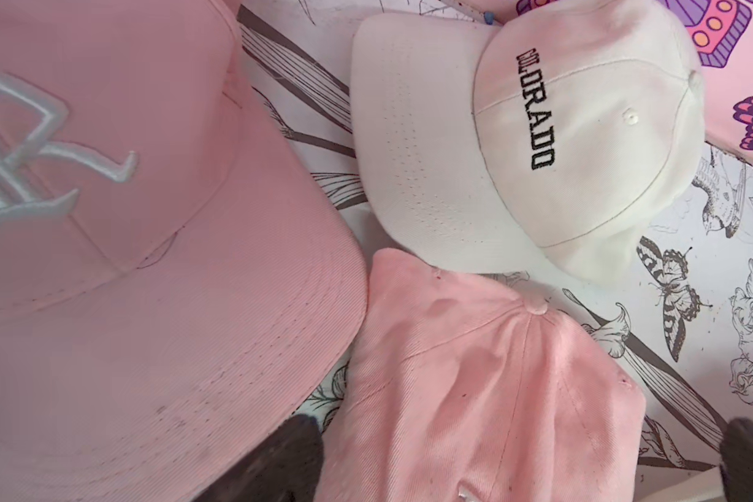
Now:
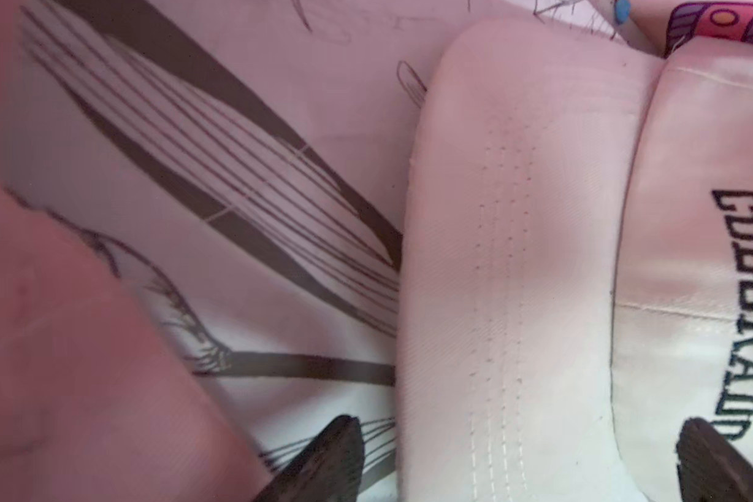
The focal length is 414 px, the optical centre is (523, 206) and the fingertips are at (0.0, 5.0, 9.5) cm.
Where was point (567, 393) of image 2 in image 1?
[450, 149]
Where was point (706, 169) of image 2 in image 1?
[513, 49]
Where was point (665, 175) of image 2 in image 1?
[492, 57]
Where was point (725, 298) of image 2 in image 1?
[515, 86]
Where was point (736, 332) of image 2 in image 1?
[524, 99]
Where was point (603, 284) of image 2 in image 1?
[466, 106]
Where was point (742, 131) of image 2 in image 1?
[531, 30]
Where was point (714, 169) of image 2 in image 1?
[517, 48]
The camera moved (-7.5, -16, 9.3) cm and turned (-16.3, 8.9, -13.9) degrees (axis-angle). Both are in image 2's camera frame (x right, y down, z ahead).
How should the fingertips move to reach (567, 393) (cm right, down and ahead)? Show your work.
Same point in image 1: (450, 149)
Lens distortion: small
Without the rotation = (450, 149) rotated by (16.3, -8.9, 13.9) degrees = (405, -11)
Shift in y = -11 - 393 = -404 px
Pixels from centre = -11 - 206 = -217 px
Depth = (focal length * move down - pixels from centre * move ahead) / shift = (414 * (-16) - (-217) * 9.3) / (-404) = (-6624 - (-2018.1)) / (-404) = -4605.9 / (-404) = 11.4 cm
Right of the camera ≈ 1.2 cm
Down from the camera ≈ 4.8 cm
From the fingertips = (right, down, depth) - fingertips = (1.2, 4.8, 11.4) - (0.0, 5.0, 9.5) = (1.2, -0.2, 1.9) cm
Would closing now pinch that exact spot? no
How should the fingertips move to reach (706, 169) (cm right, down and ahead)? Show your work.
Same point in image 1: (513, 49)
Lens distortion: small
Without the rotation = (513, 49) rotated by (16.3, -8.9, 13.9) degrees = (502, -114)
Shift in y = -114 - 169 = -283 px
Pixels from centre = -114 - 206 = -320 px
Depth = (focal length * move down - pixels from centre * move ahead) / shift = (414 * (-16) - (-320) * 9.3) / (-283) = (-6624 - (-2976)) / (-283) = -3648 / (-283) = 12.9 cm
Right of the camera = (x - centre x) * depth / focal length = (706 - 523) * 12.9 / 414 = 5.7 cm
Down from the camera = (y - centre y) * depth / focal length = (169 - 206) * 12.9 / 414 = -1.2 cm
From the fingertips = (right, down, depth) - fingertips = (5.7, -1.2, 12.9) - (0.0, 5.0, 9.5) = (5.7, -6.2, 3.4) cm
Would closing now pinch that exact spot? no
